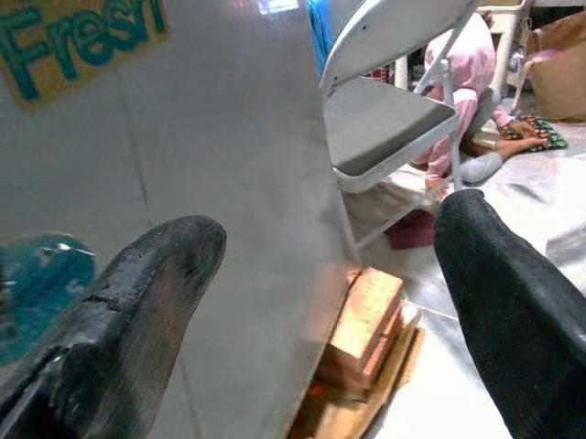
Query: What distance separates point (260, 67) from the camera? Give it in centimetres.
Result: around 36.0 centimetres
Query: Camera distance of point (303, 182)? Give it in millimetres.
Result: around 488 millimetres
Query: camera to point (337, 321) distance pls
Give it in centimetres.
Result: around 71.4 centimetres
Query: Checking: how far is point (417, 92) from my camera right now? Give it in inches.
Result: around 36.4 inches
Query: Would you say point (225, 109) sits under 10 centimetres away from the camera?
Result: nope
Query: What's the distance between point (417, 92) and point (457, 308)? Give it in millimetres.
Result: around 938 millimetres
